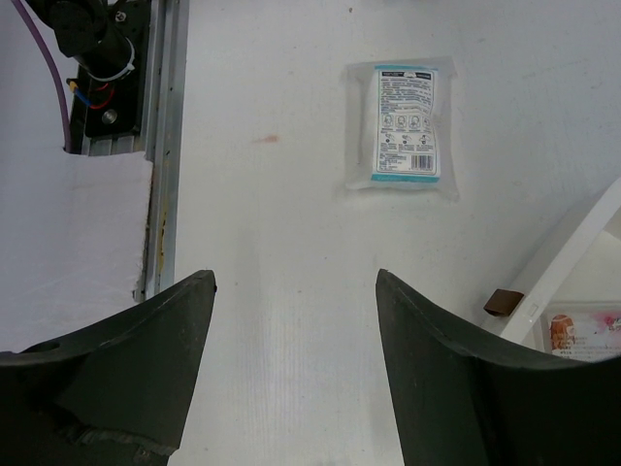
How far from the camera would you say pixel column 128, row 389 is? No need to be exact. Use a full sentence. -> In this image, the depth of pixel column 128, row 389 is roughly 3 inches.
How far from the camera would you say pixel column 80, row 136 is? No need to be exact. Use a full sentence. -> In this image, the depth of pixel column 80, row 136 is roughly 18 inches.
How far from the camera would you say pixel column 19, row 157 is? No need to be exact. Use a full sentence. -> In this image, the depth of pixel column 19, row 157 is roughly 19 inches.
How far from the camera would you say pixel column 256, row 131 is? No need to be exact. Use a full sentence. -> In this image, the depth of pixel column 256, row 131 is roughly 17 inches.
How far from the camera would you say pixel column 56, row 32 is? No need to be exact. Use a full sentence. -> In this image, the depth of pixel column 56, row 32 is roughly 15 inches.
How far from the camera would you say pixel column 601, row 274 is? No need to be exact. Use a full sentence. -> In this image, the depth of pixel column 601, row 274 is roughly 13 inches.
